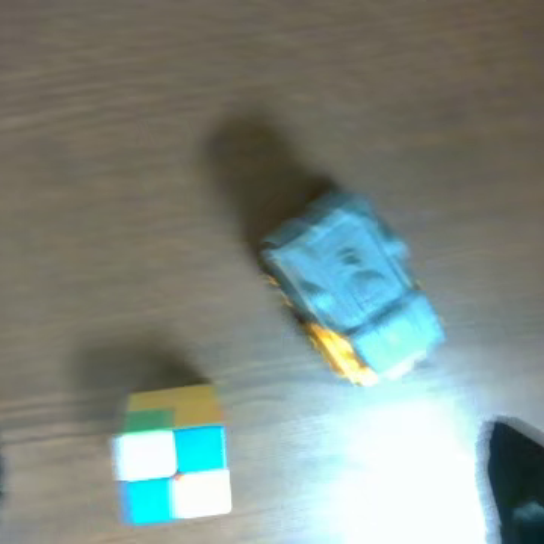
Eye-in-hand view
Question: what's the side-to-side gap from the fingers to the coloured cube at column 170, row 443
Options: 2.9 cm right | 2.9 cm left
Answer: 2.9 cm left

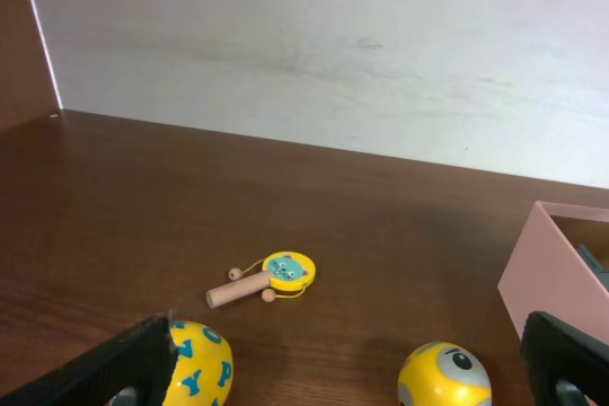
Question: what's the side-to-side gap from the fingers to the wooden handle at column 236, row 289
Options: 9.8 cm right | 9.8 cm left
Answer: 9.8 cm left

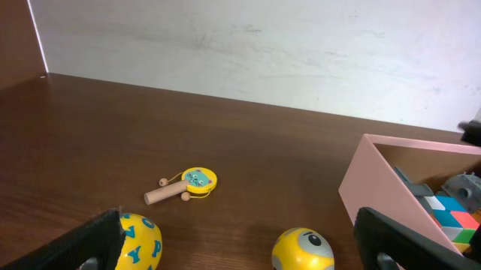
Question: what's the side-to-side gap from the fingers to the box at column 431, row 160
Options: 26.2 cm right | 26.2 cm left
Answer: 26.2 cm right

